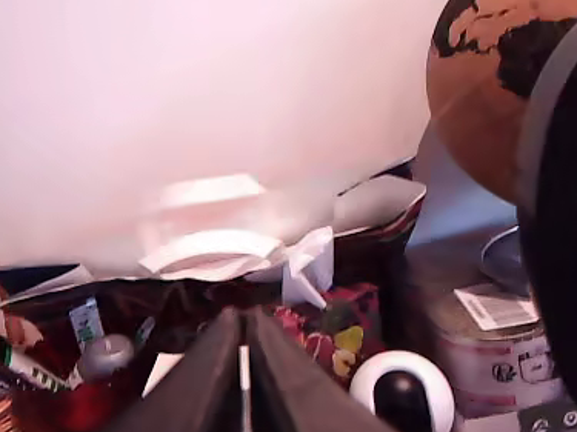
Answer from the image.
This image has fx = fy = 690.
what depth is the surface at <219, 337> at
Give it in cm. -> The surface at <219, 337> sits 11.8 centimeters from the camera.
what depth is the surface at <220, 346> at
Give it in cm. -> The surface at <220, 346> sits 11.3 centimeters from the camera.
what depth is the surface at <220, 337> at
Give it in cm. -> The surface at <220, 337> sits 11.7 centimeters from the camera.
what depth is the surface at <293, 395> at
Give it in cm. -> The surface at <293, 395> sits 9.8 centimeters from the camera.
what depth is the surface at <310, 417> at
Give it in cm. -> The surface at <310, 417> sits 9.2 centimeters from the camera.
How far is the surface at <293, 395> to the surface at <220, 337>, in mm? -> The distance of the surface at <293, 395> from the surface at <220, 337> is about 24 millimeters.
